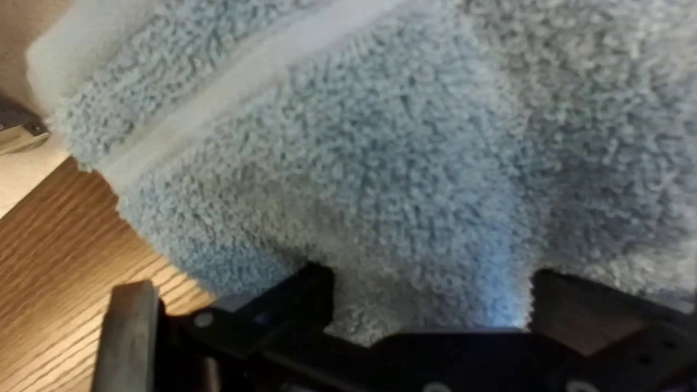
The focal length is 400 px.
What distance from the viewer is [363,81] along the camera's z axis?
10.1 cm

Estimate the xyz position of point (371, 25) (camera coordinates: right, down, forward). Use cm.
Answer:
(0.5, -4.3, 9.9)

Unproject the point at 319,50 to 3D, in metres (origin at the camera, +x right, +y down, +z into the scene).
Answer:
(-0.007, -0.037, 0.100)

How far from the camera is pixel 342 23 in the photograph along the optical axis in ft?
0.33

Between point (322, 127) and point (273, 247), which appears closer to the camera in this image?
point (322, 127)

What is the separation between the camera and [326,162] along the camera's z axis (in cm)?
10.8

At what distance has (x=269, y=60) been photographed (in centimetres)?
10.1

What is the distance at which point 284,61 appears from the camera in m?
0.10

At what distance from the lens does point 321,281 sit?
0.12 meters

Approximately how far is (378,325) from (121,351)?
0.261 feet

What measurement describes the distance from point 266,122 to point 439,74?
0.05 meters

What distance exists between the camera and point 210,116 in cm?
10.6

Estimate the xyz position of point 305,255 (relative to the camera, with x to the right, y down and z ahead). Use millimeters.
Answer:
(-14, 19, 129)

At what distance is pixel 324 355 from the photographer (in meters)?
0.08

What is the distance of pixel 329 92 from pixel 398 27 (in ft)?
0.08

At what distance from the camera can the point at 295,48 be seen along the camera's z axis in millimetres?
100

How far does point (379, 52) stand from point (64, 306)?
169 mm

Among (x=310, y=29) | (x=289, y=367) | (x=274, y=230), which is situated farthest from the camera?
(x=274, y=230)

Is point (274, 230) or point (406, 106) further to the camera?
point (274, 230)

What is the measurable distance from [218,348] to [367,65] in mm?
74

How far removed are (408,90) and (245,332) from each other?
0.07 meters

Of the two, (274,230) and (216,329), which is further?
(274,230)

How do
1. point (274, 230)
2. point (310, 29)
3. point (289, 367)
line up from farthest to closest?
1. point (274, 230)
2. point (310, 29)
3. point (289, 367)
